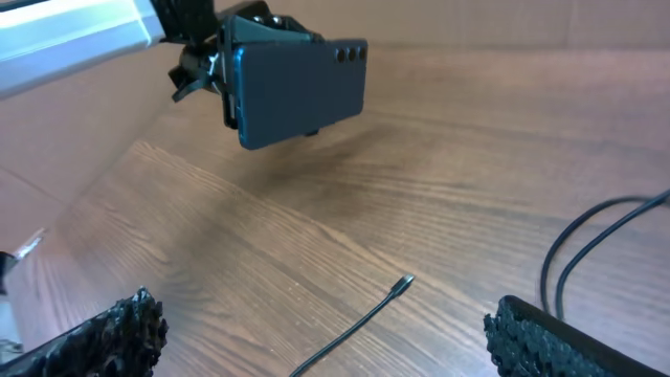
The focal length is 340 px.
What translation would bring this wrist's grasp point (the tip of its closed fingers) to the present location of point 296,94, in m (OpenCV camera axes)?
(-0.029, -0.111, 0.185)

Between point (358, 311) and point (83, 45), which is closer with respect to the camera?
point (83, 45)

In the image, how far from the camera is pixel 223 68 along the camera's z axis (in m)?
0.33

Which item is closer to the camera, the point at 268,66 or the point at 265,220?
the point at 268,66

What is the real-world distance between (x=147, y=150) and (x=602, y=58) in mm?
903

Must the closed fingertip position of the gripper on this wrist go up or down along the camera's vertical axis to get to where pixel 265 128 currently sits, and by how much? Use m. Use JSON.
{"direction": "up", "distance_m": 0.080}

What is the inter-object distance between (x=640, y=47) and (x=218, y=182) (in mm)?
645

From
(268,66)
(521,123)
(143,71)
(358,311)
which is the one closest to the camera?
(268,66)

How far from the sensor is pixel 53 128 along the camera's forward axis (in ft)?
2.61

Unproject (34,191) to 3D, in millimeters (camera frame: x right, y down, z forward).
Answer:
(-709, 10, 800)

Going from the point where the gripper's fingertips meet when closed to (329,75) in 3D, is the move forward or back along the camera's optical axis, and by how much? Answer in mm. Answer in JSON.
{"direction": "forward", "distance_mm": 206}

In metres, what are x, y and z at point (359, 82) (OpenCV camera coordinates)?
(0.027, -0.103, 0.335)

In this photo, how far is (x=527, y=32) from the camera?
48.7 centimetres

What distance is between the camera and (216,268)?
50.2 cm

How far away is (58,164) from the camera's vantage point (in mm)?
819

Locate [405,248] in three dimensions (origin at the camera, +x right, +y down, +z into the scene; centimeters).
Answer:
(8.5, 7.1, 39.3)

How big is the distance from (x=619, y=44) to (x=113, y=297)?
2.740 ft

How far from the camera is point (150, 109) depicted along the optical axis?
0.93m

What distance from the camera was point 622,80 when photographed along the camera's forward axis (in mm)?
399

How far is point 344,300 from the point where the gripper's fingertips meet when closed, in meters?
0.31

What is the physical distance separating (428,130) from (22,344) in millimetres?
797

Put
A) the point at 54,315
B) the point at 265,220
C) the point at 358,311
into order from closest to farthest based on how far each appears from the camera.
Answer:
the point at 358,311, the point at 265,220, the point at 54,315

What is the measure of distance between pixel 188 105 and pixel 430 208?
723 mm

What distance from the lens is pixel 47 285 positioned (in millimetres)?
685

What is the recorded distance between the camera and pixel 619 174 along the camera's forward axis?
0.34 m

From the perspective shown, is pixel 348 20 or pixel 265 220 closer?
pixel 265 220

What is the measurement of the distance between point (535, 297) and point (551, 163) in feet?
0.51
